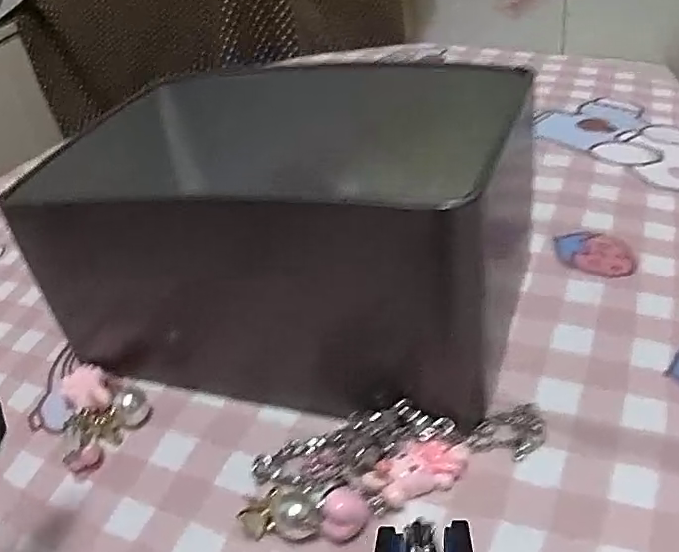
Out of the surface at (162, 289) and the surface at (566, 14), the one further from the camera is the surface at (566, 14).
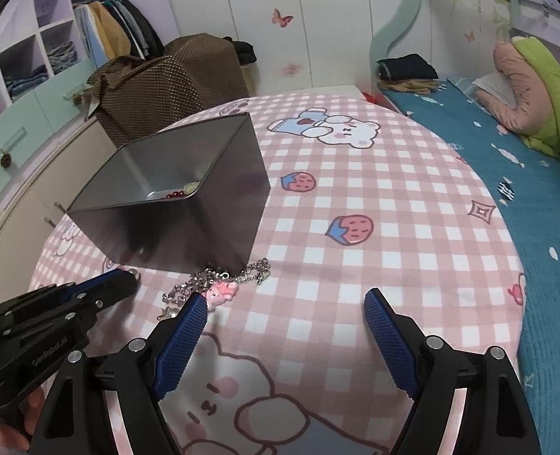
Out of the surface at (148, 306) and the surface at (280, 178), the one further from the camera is the surface at (280, 178).
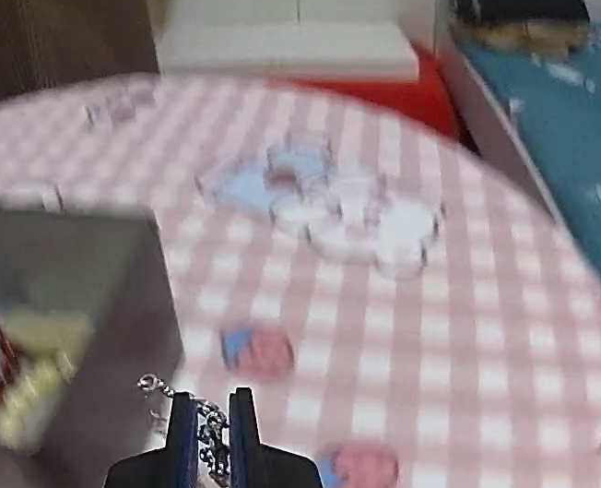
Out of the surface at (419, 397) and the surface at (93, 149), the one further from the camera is the surface at (93, 149).
